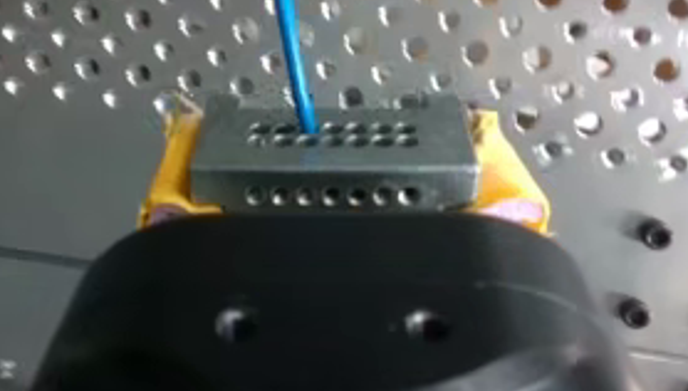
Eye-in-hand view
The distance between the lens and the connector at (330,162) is 11 cm.
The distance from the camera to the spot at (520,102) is 25 cm.
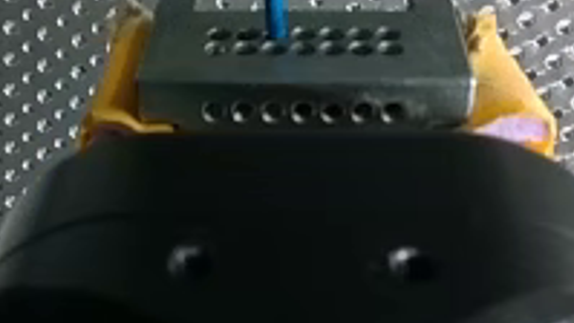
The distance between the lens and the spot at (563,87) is 47 cm.
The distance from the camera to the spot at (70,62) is 50 cm.
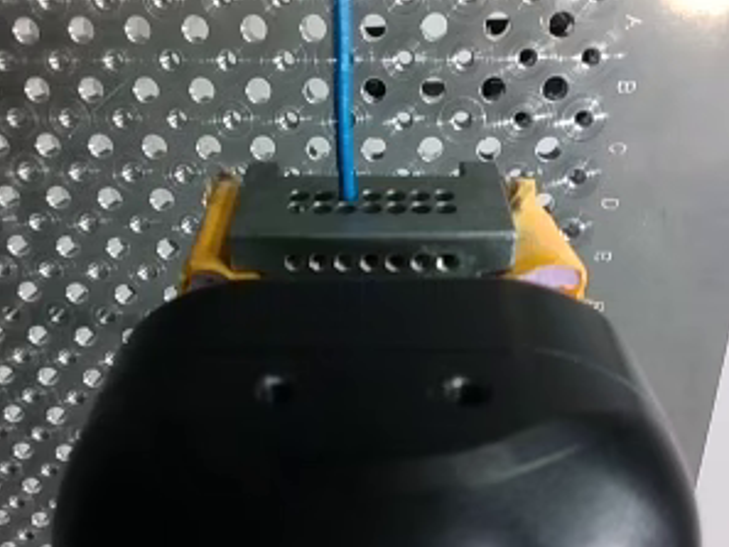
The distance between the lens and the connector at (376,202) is 12 cm.
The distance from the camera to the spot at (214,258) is 11 cm.
